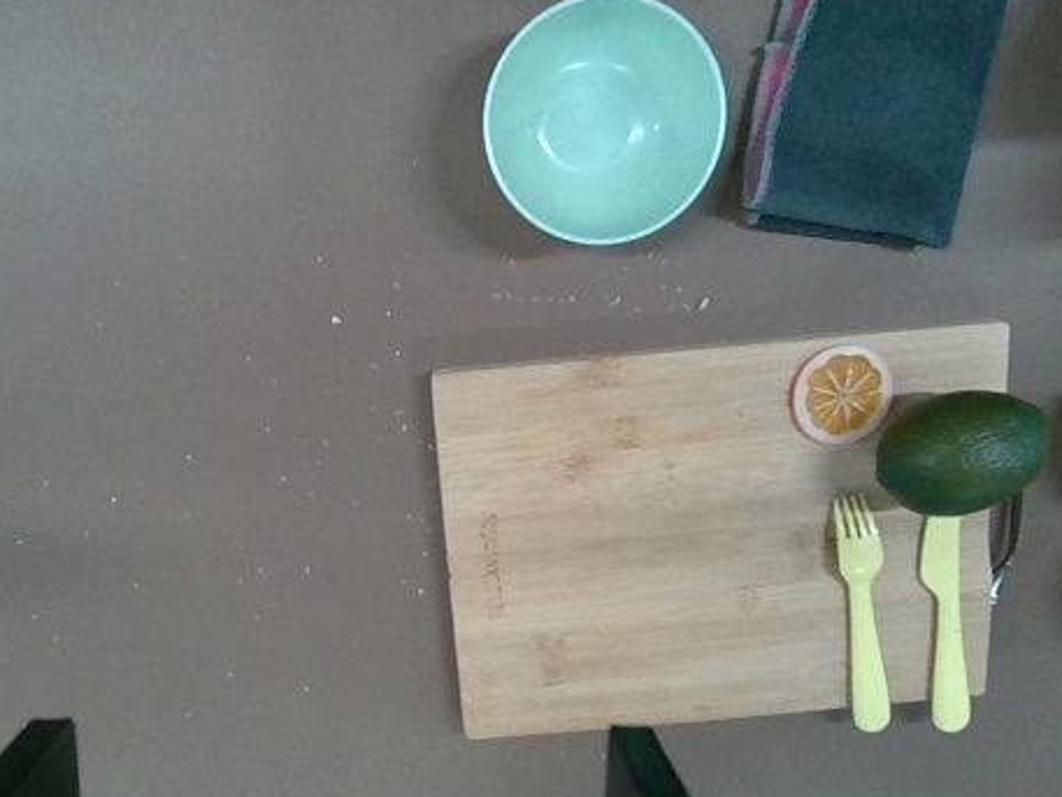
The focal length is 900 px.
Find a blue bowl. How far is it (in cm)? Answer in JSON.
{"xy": [603, 115], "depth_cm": 47.9}
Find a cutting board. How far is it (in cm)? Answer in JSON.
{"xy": [633, 498], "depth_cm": 52.9}
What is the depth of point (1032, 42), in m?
0.479
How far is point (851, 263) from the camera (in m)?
0.508
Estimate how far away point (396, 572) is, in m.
0.557
